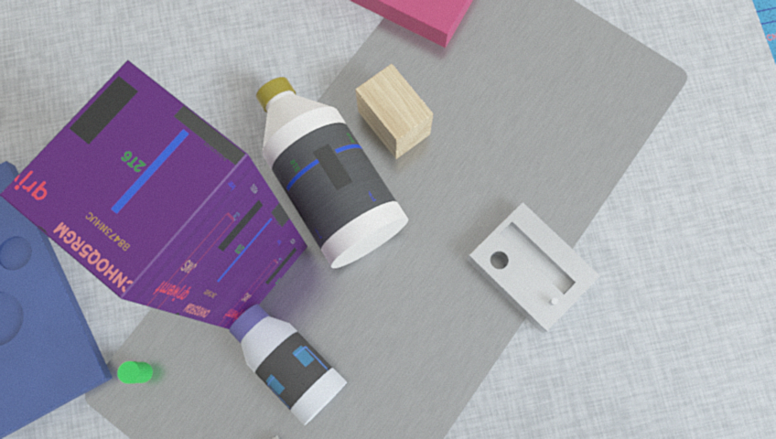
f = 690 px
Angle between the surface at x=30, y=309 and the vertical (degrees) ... 90°
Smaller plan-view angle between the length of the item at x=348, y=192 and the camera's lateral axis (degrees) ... 58°
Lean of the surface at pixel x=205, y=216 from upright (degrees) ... 0°
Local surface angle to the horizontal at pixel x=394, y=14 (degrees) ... 89°
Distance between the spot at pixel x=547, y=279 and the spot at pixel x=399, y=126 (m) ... 0.17 meters
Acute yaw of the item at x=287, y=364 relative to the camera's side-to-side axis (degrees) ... 45°
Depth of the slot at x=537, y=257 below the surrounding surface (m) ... 0.01 meters
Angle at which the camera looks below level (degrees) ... 77°
